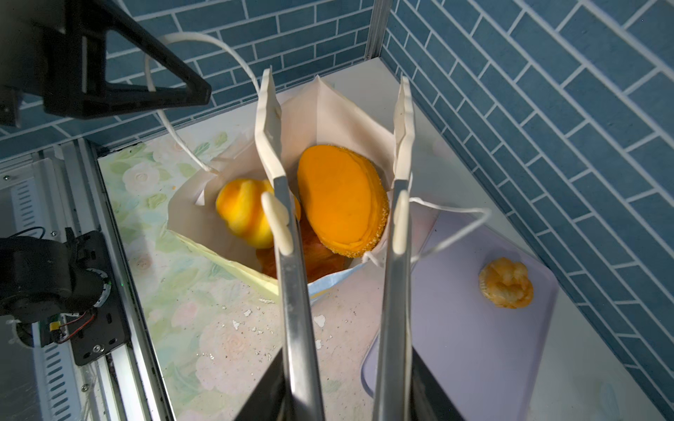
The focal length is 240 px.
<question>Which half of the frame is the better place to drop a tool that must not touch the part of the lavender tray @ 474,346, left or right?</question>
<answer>Left.</answer>
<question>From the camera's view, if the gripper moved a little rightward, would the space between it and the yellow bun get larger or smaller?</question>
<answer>Larger.</answer>
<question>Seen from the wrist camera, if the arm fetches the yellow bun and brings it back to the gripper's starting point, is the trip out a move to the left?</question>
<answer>Yes.</answer>
